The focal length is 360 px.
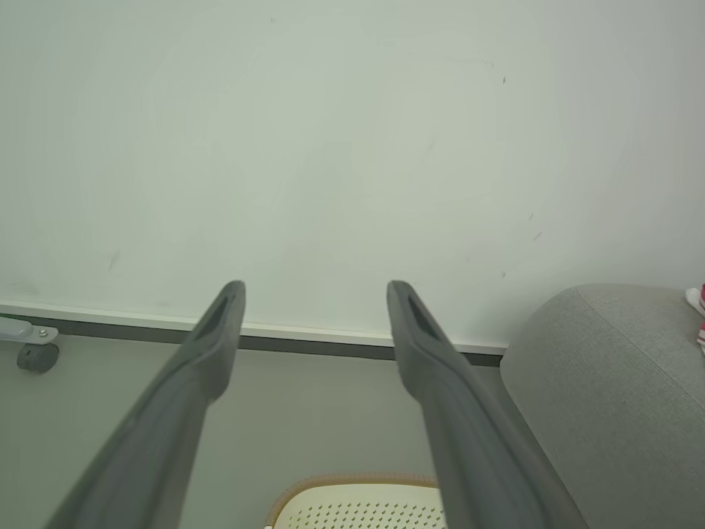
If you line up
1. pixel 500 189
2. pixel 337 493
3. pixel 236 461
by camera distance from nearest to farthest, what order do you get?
pixel 337 493, pixel 236 461, pixel 500 189

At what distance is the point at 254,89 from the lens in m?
0.512

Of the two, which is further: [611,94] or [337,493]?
[611,94]

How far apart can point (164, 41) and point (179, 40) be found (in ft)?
0.070

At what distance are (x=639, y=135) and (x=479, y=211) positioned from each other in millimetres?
293

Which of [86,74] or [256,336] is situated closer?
[86,74]

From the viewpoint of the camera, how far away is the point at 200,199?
0.573 m

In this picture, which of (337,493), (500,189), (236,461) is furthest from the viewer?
(500,189)

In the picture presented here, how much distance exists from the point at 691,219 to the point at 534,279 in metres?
0.328

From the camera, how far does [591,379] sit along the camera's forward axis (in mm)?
523

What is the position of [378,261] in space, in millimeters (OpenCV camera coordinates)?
(50, -6, 686)

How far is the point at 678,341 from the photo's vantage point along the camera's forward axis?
0.494m

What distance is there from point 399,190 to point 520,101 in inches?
8.94

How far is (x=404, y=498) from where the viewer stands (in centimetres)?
44.9

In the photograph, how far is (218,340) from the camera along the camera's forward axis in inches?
3.37

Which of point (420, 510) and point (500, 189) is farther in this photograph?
point (500, 189)

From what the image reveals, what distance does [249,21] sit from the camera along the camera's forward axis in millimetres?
471

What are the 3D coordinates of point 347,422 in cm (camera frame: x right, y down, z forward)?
(-0.8, 29.7, 65.5)

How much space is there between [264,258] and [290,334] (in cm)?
17.9

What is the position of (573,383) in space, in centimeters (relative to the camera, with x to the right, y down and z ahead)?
(32.9, 17.8, 54.5)

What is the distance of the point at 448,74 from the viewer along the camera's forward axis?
0.549 metres

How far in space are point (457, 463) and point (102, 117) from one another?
63.0 centimetres

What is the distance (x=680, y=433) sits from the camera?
0.416 meters
